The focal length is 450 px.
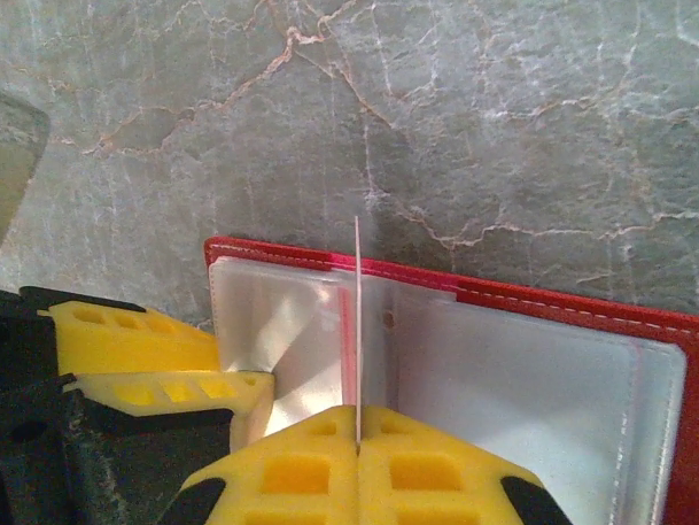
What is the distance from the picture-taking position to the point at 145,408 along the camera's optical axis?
0.106 m

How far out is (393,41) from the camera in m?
0.112

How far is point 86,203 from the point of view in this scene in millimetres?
236

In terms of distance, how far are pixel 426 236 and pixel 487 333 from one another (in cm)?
2.9

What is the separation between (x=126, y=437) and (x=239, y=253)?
0.260 ft

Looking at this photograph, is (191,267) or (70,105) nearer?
(191,267)

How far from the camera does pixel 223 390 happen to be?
0.431 feet

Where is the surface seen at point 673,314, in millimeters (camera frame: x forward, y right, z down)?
(86, 64, 10)

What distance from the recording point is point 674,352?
84 mm

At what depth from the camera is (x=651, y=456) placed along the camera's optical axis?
89mm

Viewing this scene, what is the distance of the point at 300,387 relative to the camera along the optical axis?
0.146 metres

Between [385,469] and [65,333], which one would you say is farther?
[65,333]

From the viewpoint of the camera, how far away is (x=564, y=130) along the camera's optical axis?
0.092 meters

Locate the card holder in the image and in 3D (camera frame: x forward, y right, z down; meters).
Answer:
(540, 301), at (0.100, 0.043, 0.009)

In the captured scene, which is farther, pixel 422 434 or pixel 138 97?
pixel 138 97

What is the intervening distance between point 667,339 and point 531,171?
43 millimetres

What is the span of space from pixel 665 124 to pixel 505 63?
34 millimetres

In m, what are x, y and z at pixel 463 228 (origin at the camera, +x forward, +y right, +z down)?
(0.111, 0.028, -0.009)
